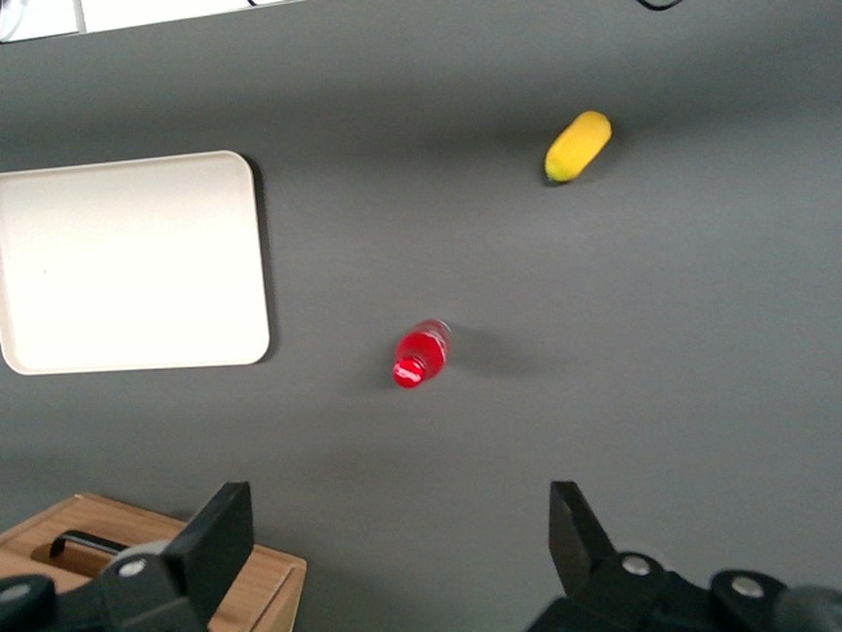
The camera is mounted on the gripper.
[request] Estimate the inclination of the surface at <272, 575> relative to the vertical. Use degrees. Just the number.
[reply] 6
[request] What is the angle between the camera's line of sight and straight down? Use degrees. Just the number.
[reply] 9
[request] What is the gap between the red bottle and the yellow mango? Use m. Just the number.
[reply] 0.20
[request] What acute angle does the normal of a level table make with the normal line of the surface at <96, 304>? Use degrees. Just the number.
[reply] 0
